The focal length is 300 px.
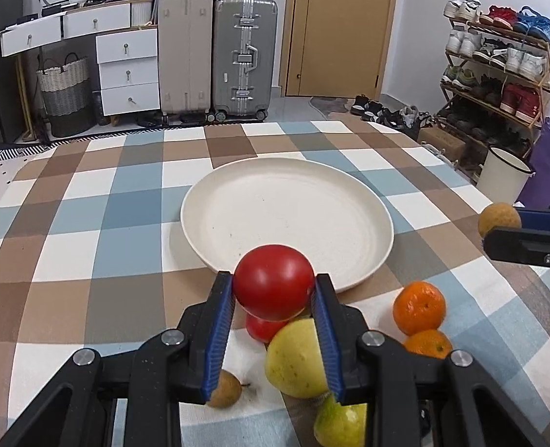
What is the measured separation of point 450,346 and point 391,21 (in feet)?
10.740

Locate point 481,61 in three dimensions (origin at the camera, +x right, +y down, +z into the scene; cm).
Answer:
(126.9, -96.0, 129.5)

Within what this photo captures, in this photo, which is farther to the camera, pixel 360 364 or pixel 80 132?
pixel 80 132

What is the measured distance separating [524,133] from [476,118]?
39.0cm

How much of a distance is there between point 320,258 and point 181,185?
21.3 centimetres

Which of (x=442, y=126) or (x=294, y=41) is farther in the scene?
(x=294, y=41)

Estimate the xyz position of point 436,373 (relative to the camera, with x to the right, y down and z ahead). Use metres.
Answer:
(0.044, 0.042, 0.066)

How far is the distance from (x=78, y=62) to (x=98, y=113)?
439 mm

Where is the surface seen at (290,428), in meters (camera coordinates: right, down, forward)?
(0.011, 0.144, 0.174)

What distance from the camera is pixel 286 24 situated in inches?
87.83

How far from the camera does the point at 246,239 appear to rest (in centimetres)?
31.8

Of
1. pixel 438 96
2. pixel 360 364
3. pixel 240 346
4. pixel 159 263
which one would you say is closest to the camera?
pixel 360 364

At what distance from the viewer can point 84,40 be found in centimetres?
160.0

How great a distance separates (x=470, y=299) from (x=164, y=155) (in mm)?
477

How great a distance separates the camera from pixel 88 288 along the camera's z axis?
244mm

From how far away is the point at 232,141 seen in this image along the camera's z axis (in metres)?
0.512

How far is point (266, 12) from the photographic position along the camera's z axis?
1.673 m

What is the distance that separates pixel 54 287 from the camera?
0.769 feet

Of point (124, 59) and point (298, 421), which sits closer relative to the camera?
point (298, 421)

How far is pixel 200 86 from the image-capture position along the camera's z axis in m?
1.897

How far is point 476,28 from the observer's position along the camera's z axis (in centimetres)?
129.5

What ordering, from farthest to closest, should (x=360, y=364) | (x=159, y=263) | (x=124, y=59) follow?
(x=124, y=59) > (x=159, y=263) > (x=360, y=364)

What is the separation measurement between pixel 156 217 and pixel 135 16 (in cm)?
177.4
